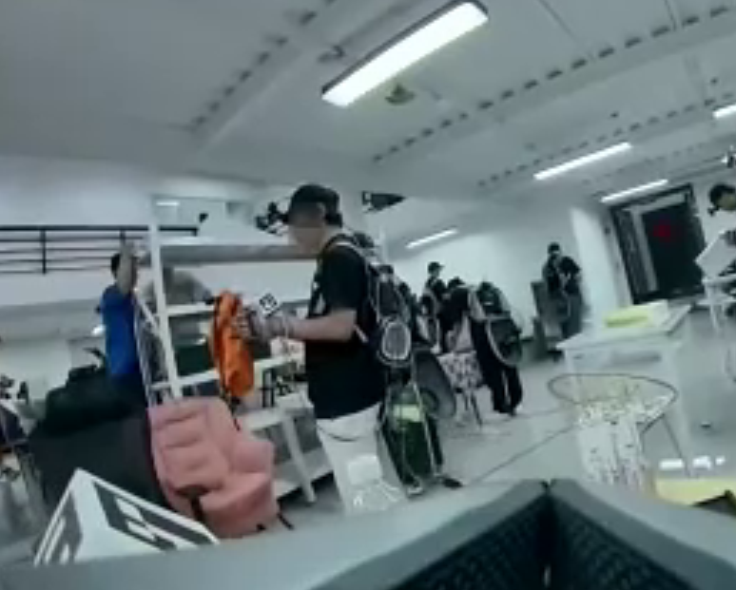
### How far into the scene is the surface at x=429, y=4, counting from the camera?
The depth of the surface at x=429, y=4 is 8 feet.

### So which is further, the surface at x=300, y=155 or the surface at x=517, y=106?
Of the surface at x=300, y=155 and the surface at x=517, y=106, the one with the larger depth is the surface at x=300, y=155.

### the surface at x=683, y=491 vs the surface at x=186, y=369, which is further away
Measured from the camera, the farther of the surface at x=683, y=491 and the surface at x=186, y=369 is the surface at x=186, y=369.

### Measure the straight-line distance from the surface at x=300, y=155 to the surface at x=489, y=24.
Between the surface at x=300, y=155 and the surface at x=489, y=24, the distance is 8 feet.

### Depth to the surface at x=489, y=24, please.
The camera sees the surface at x=489, y=24 at a depth of 8 feet.

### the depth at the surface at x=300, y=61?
Looking through the camera, the surface at x=300, y=61 is about 8 feet away.

